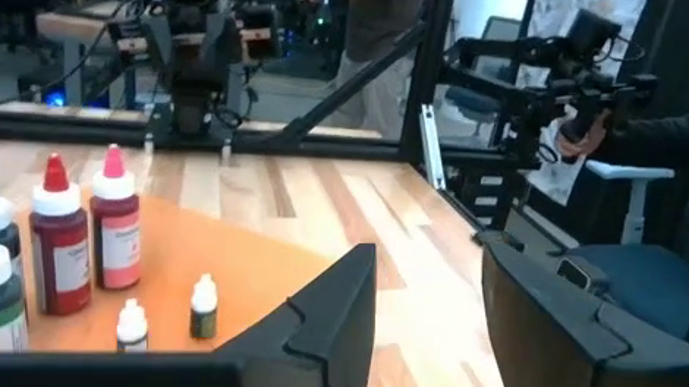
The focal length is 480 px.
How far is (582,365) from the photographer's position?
0.191 feet

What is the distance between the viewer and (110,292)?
0.419m

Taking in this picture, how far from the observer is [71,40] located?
192.2 cm

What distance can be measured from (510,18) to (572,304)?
3997 millimetres

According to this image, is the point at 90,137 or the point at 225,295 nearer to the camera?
the point at 225,295

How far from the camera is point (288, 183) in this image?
69.3 cm

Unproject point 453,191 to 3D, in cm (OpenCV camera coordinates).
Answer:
(21.3, -0.4, 90.8)

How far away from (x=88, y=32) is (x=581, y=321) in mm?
2223

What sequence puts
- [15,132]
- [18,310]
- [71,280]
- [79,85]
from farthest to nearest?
[79,85] → [15,132] → [71,280] → [18,310]

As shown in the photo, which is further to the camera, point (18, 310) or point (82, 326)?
point (82, 326)

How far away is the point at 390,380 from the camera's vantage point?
36.2 cm

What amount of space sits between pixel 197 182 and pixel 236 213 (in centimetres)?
10.2

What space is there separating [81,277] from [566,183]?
282.2 centimetres

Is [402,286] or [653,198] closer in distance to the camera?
[402,286]

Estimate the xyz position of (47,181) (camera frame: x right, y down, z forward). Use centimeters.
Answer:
(-20.7, -0.9, 35.1)

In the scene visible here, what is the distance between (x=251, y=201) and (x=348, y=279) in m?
0.552

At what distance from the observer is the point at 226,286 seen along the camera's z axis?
16.58 inches

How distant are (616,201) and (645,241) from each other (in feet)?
2.657

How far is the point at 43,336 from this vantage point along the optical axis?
36.4 cm

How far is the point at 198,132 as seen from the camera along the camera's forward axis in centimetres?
76.1

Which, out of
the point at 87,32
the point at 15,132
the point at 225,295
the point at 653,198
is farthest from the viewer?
the point at 87,32

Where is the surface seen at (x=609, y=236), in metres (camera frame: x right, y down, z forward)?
(1.327, 0.218, 2.260)

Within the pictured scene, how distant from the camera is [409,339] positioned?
0.409 meters
